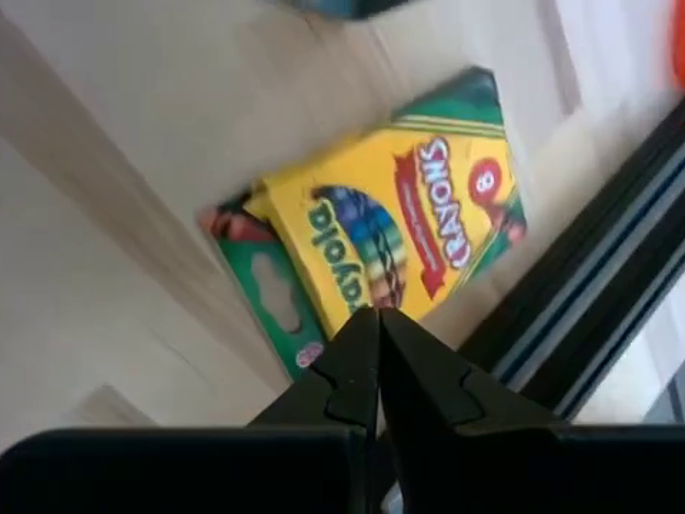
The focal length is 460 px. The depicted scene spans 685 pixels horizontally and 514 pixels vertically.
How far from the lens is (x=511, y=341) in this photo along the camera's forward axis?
203mm

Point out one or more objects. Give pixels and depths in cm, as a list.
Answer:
- yellow-and-green crayon box [367,243]: 16.1 cm

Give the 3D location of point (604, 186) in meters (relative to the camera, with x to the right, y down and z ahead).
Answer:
(0.137, -0.037, 0.242)

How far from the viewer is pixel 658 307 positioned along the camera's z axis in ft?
0.960

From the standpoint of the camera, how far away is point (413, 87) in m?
0.166

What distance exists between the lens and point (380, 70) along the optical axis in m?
0.158

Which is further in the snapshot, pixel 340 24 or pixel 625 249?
pixel 625 249

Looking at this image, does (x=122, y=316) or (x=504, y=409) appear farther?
(x=122, y=316)

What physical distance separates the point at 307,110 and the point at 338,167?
0.80 inches

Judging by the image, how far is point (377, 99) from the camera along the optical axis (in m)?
0.159

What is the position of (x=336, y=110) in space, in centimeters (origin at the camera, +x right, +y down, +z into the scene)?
(-0.2, -4.8, 15.2)

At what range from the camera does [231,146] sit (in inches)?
5.37

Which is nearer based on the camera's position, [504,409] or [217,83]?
[504,409]

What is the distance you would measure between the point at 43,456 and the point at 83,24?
4.45 inches

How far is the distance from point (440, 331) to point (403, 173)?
0.075 meters

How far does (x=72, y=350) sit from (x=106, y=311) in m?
0.013

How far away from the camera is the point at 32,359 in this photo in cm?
12.1

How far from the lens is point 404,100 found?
165mm
